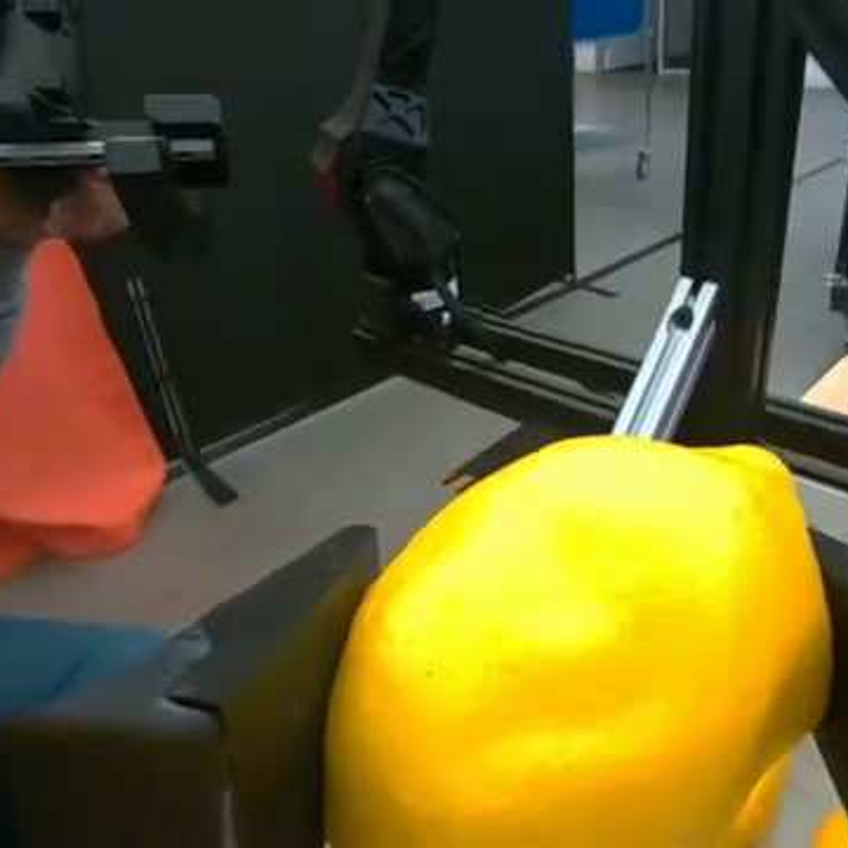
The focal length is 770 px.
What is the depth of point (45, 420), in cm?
147.6
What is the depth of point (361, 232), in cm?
50.6
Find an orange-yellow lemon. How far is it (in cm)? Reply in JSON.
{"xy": [587, 648], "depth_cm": 7.1}
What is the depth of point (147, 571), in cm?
162.4
